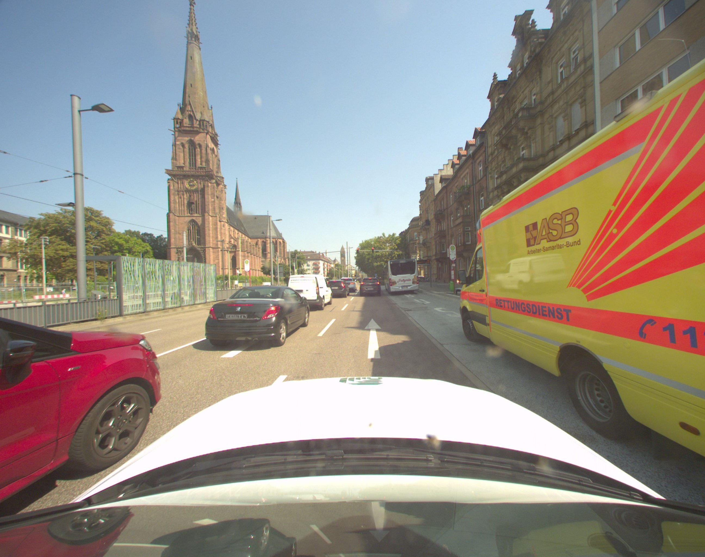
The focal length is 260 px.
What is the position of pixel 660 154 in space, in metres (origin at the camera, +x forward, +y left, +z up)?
(1.70, -1.95, 0.77)

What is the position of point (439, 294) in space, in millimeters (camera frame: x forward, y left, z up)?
(18242, -5690, -1204)

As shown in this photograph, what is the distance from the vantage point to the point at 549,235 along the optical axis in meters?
2.94

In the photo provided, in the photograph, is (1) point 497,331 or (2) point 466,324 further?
(2) point 466,324

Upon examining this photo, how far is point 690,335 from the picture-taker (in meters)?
1.54

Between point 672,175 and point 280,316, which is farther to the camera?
point 280,316

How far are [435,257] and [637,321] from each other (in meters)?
46.0

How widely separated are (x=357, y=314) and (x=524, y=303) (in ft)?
27.4

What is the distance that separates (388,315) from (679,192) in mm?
9676

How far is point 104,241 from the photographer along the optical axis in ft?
186

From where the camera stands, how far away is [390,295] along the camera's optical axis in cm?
2268

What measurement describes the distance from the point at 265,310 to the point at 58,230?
253 feet

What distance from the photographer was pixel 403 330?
780 centimetres

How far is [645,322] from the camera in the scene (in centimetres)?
184

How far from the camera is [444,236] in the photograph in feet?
144

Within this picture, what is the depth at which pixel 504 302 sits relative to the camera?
4.04 m

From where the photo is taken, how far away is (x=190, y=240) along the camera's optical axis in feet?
246

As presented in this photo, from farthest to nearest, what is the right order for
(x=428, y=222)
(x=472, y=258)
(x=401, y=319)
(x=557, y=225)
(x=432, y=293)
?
(x=428, y=222) → (x=432, y=293) → (x=401, y=319) → (x=472, y=258) → (x=557, y=225)

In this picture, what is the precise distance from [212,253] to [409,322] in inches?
3119

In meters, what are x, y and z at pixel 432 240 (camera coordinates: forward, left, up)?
(53.26, -15.06, 7.23)

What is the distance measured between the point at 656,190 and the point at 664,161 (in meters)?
0.18

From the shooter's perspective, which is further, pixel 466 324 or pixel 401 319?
pixel 401 319

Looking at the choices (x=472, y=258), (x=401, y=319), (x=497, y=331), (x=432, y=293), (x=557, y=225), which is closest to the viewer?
(x=557, y=225)
